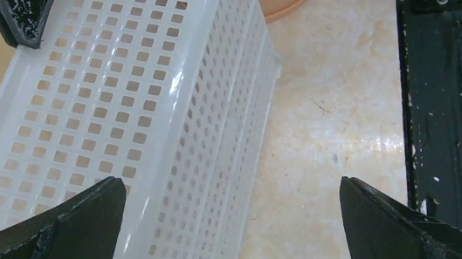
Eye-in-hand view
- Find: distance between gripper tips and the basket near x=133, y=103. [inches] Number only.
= 4.2
